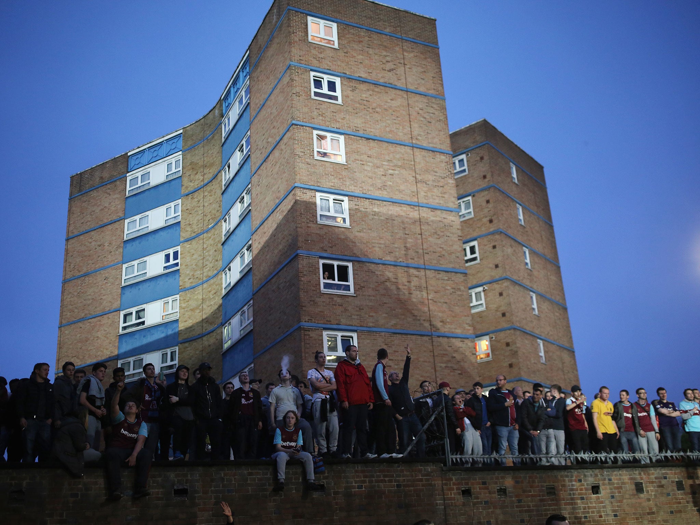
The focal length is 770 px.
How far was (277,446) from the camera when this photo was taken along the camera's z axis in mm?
12625

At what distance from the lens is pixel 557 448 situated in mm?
16188

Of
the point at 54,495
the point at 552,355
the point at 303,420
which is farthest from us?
the point at 552,355

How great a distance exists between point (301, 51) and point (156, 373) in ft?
55.9

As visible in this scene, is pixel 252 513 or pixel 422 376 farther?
pixel 422 376

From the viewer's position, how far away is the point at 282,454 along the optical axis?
12461mm

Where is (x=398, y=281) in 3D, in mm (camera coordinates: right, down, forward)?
(1635, 637, 25719)

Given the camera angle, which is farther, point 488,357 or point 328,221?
point 488,357

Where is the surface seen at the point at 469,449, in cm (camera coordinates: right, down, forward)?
(234, 366, 1498)

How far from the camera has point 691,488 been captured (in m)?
17.3

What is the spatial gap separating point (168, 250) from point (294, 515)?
2647 cm

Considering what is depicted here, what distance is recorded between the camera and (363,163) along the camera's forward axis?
87.9 feet

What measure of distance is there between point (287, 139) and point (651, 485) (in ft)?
52.4

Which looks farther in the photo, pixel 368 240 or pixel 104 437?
pixel 368 240

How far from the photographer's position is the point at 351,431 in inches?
537

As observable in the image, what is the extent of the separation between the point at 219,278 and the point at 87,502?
2294 cm

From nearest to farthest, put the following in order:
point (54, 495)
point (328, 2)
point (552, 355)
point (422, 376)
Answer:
point (54, 495) → point (422, 376) → point (328, 2) → point (552, 355)

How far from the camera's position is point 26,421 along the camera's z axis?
11320mm

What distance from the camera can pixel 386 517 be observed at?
13.4 meters

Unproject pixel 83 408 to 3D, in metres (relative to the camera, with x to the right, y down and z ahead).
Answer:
(-4.12, 2.25, 11.82)

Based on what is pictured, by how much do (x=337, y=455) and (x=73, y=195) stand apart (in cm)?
3165

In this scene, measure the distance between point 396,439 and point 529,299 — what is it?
891 inches

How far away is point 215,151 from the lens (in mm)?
36812
